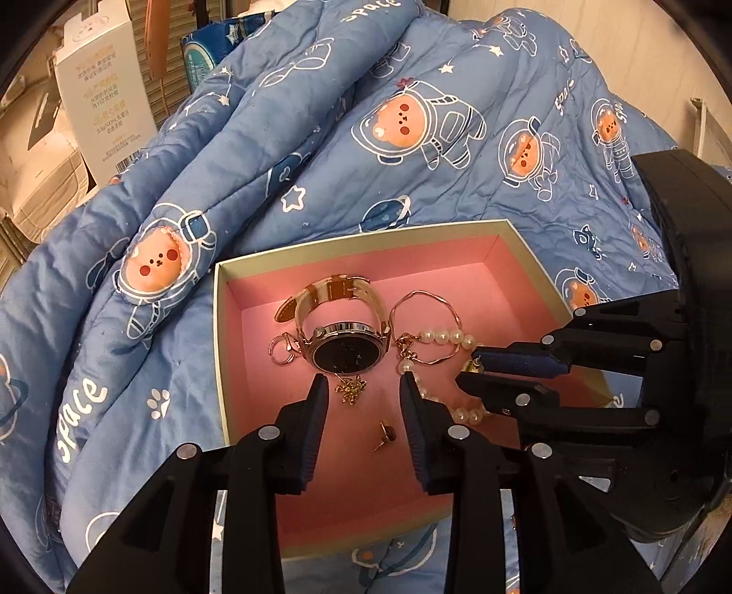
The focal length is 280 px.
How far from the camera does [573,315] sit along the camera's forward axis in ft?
0.46

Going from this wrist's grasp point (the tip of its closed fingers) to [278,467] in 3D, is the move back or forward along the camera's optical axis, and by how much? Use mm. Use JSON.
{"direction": "back", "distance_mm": 64}

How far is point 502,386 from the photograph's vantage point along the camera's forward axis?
0.12 metres

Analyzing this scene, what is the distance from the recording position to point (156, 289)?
13.4 cm

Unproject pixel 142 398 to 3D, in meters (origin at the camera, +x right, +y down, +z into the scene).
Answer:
(-0.137, 0.056, 0.125)

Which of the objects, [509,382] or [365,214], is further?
[365,214]

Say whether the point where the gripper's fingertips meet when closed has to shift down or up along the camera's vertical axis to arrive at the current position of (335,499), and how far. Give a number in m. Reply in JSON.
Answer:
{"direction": "down", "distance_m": 0.068}

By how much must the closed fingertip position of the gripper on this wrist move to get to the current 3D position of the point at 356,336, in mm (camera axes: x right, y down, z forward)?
(-4, -21, 6)

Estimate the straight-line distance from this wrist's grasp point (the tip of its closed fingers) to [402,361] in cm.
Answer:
4.0

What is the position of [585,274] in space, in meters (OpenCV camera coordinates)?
(0.232, -0.035, 0.228)

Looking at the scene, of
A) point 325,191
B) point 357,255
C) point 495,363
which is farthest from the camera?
point 325,191

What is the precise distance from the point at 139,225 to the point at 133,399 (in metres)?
0.11

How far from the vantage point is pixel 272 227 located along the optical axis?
199 millimetres

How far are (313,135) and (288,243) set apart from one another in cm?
8.8

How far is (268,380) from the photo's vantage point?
156mm

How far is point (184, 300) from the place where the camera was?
0.17 m

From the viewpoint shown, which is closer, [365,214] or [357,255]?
[357,255]

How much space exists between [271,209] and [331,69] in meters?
0.12

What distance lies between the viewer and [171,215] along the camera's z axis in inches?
5.36

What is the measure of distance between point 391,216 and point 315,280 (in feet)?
0.32

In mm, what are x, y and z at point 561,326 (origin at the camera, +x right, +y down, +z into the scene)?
(128, 12, 151)

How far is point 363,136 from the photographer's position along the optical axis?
0.602 ft

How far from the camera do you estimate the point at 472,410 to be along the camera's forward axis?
152mm

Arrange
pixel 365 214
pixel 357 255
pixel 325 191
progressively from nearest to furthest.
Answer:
pixel 357 255, pixel 325 191, pixel 365 214

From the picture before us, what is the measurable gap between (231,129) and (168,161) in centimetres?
5.8

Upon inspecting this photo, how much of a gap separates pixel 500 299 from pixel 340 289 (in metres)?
0.12

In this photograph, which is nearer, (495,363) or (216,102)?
(495,363)
